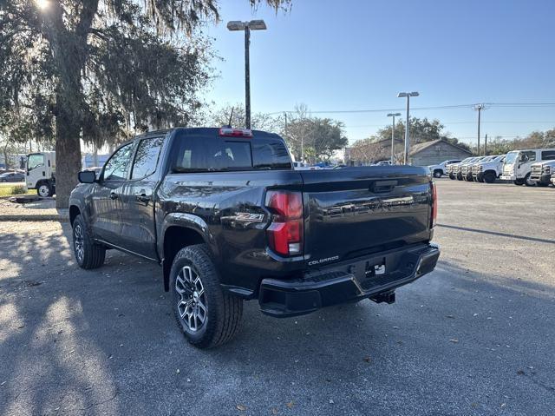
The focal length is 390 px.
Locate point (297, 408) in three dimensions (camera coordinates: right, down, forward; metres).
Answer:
(0.13, 1.32, 2.55)

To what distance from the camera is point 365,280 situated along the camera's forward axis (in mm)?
3066

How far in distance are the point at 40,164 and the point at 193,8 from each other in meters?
11.4

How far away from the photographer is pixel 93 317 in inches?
160

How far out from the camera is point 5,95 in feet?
33.2

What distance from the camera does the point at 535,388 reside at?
2.72 metres

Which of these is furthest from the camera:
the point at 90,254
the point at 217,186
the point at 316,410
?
the point at 90,254

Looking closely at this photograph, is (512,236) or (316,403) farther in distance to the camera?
(512,236)

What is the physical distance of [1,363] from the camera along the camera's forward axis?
3143 millimetres

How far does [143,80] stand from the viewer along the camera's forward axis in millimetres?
10703

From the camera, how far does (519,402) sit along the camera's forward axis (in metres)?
2.57

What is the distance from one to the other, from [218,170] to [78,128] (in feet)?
31.0

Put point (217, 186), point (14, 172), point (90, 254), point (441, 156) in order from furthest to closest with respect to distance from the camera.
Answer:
point (441, 156), point (14, 172), point (90, 254), point (217, 186)

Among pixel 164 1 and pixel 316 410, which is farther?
pixel 164 1

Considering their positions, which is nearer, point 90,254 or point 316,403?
point 316,403

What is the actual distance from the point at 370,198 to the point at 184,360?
6.60ft

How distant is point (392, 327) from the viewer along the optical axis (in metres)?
3.74

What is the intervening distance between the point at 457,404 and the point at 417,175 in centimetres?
186

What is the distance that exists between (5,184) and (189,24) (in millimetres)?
35202

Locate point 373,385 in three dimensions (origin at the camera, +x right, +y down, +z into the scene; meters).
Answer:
(0.69, 1.28, 2.79)

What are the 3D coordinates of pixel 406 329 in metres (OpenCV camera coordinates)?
(1.23, 1.16, 3.69)

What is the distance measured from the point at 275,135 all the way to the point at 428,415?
11.5 feet

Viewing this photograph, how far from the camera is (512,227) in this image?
903 centimetres
